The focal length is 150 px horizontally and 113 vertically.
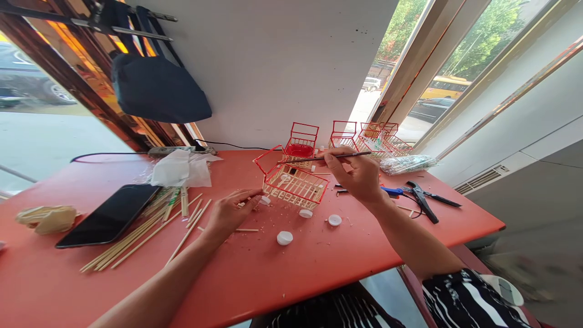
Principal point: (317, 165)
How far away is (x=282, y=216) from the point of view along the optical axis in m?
0.360

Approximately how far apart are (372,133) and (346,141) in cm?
24.7

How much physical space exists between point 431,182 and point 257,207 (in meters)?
0.633

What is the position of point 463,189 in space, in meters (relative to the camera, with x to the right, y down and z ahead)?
(0.581, 0.126, 0.578)

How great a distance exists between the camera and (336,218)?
0.366m

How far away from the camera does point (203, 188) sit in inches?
16.18

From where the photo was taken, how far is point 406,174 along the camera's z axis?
1.941ft

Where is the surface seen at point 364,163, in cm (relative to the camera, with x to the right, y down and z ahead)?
(6.8, -0.5, 21.0)

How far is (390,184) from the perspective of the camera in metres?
0.530

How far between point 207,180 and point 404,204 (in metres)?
0.581

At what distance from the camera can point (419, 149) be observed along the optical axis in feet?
3.993

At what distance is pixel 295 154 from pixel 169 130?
43.1 centimetres

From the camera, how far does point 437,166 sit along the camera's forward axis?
24.82 inches

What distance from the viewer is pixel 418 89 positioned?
602 mm

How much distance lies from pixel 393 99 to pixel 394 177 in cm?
53.4

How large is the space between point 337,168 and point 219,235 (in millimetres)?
257

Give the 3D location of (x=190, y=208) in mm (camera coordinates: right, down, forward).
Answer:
(-302, 137, 348)

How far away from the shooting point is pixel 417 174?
604 mm
